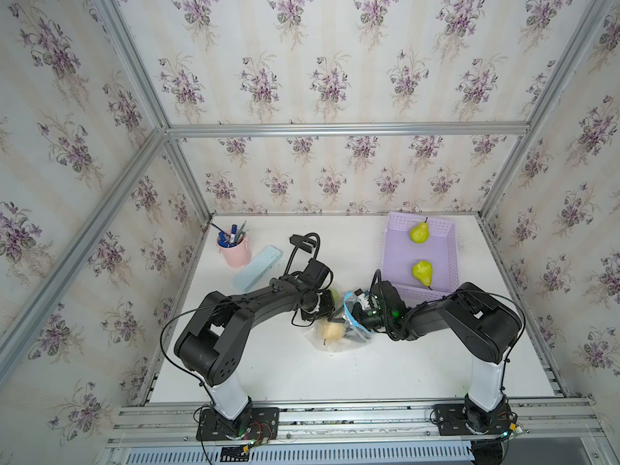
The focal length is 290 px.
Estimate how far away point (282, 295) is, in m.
0.609
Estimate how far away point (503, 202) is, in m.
1.171
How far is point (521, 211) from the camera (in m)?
1.058
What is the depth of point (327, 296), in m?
0.840
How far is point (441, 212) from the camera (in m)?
1.283
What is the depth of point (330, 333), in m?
0.832
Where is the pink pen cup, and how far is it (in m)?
(238, 255), 1.057 m
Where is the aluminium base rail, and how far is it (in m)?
(396, 436), 0.733 m
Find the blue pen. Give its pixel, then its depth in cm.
(234, 227), 101.6 cm
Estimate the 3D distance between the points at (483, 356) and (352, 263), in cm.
61.6
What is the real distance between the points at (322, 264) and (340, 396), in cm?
36.3
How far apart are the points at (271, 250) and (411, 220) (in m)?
0.549
